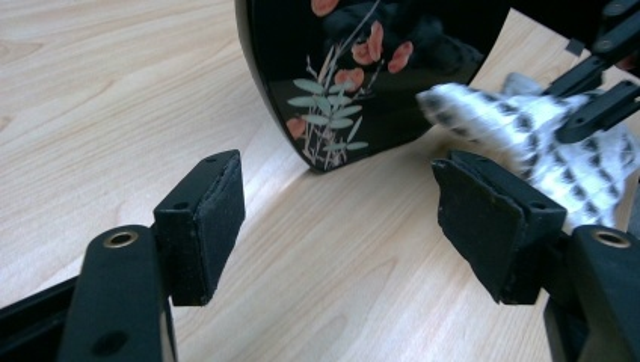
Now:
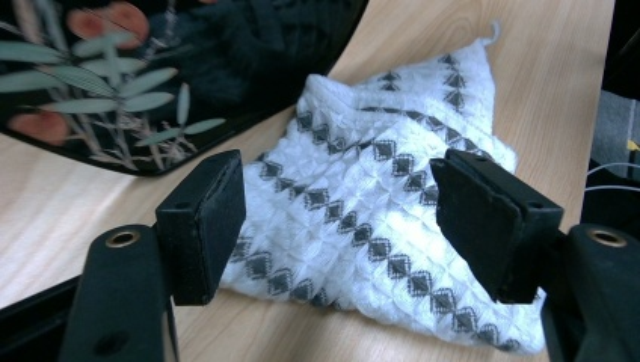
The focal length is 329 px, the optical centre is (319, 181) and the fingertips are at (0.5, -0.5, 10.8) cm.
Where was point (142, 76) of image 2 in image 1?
[346, 108]
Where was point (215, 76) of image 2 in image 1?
[374, 118]
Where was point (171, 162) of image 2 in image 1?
[331, 165]
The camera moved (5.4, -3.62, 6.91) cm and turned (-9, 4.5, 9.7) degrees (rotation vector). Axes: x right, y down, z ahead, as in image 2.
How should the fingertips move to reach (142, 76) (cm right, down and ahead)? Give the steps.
Match in image 1: (346, 108)
Lens distortion: small
With the camera's turn undone = (346, 108) rotated by (9, -4.5, -9.7) degrees = (303, 50)
Disparity in x = 303 - 142 = 161 px
Pixels from centre = 303 - 319 = -16 px
Depth = (focal length · move right - pixels from centre · move ahead) / disparity = (329 · 5.4 - (-16) · 6.91) / 161 = (1776.6 - (-110.56)) / 161 = 1887.16 / 161 = 11.7 cm
Right of the camera = (x - centre x) · depth / focal length = (142 - 319) · 11.7 / 329 = -6.3 cm
Down from the camera = (y - centre y) · depth / focal length = (76 - 181) · 11.7 / 329 = -3.7 cm
Offset = (right, down, depth) - fingertips = (-6.3, -3.7, 11.7) - (0.5, -0.5, 10.8) = (-6.8, -3.2, 0.9) cm
Is that point where the fingertips would close? no
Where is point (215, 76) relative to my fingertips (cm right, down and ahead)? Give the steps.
Match in image 1: (374, 118)
Lens distortion: small
With the camera's turn undone = (374, 118) rotated by (9, -4.5, -9.7) degrees = (333, 57)
Disparity in x = 333 - 215 = 118 px
Pixels from centre = 333 - 319 = 14 px
Depth = (focal length · move right - pixels from centre · move ahead) / disparity = (329 · 5.4 - 14 · 6.91) / 118 = (1776.6 - 96.74) / 118 = 1679.86 / 118 = 14.2 cm
Right of the camera = (x - centre x) · depth / focal length = (215 - 319) · 14.2 / 329 = -4.5 cm
Down from the camera = (y - centre y) · depth / focal length = (76 - 181) · 14.2 / 329 = -4.5 cm
Offset = (right, down, depth) - fingertips = (-4.5, -4.5, 14.2) - (0.5, -0.5, 10.8) = (-5.0, -4.0, 3.4) cm
Is that point where the fingertips would close? no
